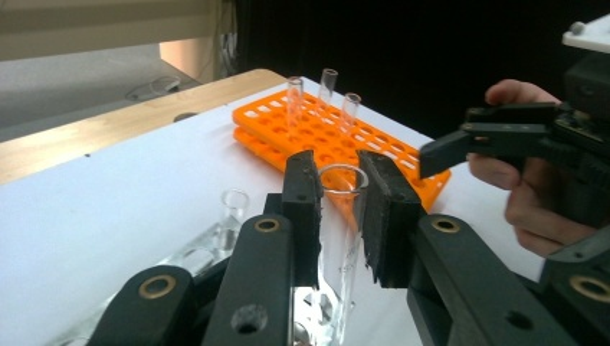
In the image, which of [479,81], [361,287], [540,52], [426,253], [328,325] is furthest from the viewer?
[479,81]

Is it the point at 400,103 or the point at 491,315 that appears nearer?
the point at 491,315

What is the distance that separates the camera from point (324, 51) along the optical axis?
4.141 ft

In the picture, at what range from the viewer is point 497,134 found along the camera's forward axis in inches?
7.91

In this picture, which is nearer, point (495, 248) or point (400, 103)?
point (495, 248)

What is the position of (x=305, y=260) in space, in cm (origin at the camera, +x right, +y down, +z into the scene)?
(0.0, 2.4, 8.5)

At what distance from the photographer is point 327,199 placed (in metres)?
0.09

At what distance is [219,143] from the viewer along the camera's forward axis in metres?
0.40

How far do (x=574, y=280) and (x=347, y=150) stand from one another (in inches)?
11.44

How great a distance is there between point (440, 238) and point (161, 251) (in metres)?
0.26

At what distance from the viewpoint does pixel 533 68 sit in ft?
2.76

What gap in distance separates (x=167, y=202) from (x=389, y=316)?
0.757ft

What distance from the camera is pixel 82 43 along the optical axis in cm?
128.7

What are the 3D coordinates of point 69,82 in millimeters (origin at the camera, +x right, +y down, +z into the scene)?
(-1295, -496, 1705)

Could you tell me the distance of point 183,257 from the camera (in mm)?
266

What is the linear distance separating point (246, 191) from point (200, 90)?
0.28 metres

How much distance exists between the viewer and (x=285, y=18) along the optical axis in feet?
4.28
